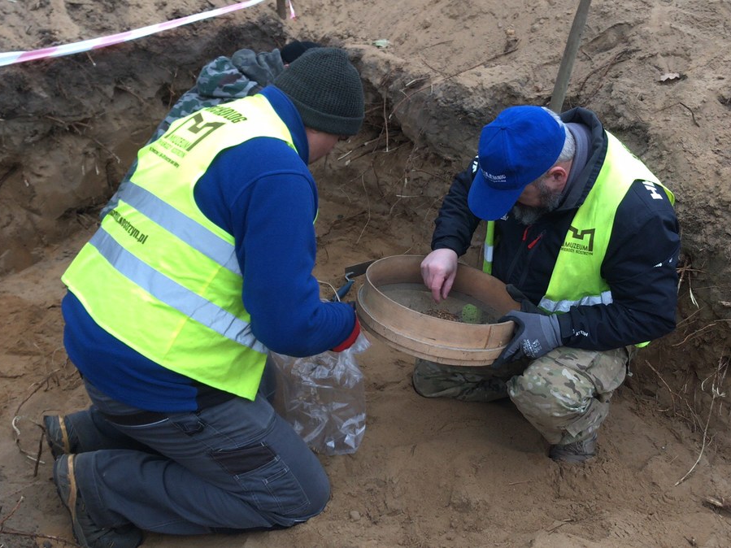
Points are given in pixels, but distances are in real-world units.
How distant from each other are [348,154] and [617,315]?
2543mm

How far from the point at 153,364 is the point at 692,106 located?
2.84 m

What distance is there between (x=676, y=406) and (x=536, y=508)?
934 mm

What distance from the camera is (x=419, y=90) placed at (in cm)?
423

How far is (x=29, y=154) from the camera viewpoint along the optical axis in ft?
14.3

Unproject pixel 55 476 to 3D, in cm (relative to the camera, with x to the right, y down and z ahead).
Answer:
(-124, 81, 289)

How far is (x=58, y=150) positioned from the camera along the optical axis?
176 inches

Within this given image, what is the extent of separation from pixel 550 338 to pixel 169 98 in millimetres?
3253

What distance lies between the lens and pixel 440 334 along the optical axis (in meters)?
2.58

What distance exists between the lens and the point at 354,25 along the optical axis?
15.9 feet

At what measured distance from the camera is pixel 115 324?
2.40 m

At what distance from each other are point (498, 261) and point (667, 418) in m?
1.14

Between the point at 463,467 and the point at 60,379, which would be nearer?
the point at 463,467

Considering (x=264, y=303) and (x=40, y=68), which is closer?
(x=264, y=303)

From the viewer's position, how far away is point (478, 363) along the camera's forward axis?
2663mm

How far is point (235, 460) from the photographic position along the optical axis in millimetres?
2714

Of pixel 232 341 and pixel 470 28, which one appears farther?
pixel 470 28

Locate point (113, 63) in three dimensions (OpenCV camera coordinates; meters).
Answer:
(-1.56, -1.31, 4.46)

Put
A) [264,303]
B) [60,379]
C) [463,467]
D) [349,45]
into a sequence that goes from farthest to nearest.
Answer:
1. [349,45]
2. [60,379]
3. [463,467]
4. [264,303]

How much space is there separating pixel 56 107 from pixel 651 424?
3.82 metres

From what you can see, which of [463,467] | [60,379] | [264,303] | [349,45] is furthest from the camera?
[349,45]

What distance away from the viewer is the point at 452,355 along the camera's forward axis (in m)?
2.60

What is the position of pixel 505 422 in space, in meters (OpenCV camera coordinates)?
(0.69, 0.73, 3.38)
